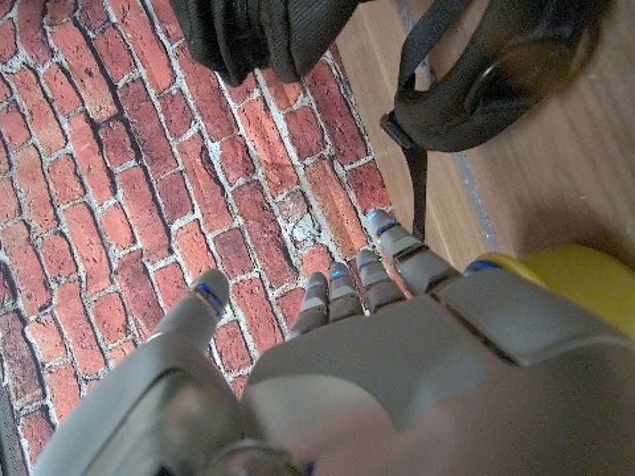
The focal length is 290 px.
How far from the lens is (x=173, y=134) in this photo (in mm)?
574

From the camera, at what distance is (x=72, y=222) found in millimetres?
574

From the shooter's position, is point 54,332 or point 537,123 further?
point 54,332

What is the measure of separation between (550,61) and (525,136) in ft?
0.202

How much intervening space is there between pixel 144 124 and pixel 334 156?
15.16 inches

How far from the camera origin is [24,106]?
593mm

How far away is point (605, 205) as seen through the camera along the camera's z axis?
149mm

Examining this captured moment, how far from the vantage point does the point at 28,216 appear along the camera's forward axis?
0.576 meters

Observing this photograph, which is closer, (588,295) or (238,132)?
(588,295)

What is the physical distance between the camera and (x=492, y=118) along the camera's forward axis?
0.158 meters

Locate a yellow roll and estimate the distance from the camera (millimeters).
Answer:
(593, 294), 145 millimeters

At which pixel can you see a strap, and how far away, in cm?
[418, 119], 19.8 cm

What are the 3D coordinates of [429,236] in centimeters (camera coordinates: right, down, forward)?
(14.4, -0.2, 39.5)

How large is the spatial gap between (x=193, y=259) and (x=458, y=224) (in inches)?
18.01

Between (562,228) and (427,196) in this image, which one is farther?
(427,196)

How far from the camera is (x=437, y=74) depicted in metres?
0.254

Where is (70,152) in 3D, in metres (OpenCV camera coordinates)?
(-0.514, -0.163, 0.585)

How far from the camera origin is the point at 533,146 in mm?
180

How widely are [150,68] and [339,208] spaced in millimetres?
456
